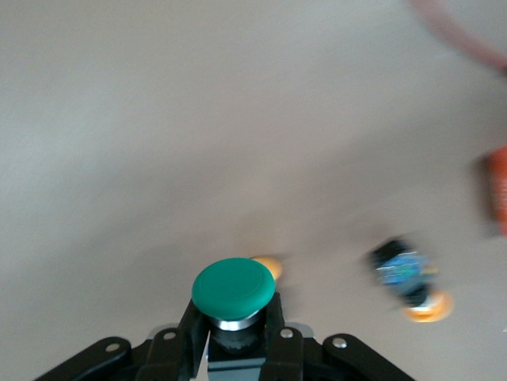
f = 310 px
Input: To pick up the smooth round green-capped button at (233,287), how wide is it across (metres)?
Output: 0.036 metres
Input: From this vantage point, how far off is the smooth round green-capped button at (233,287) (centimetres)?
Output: 13.5 centimetres
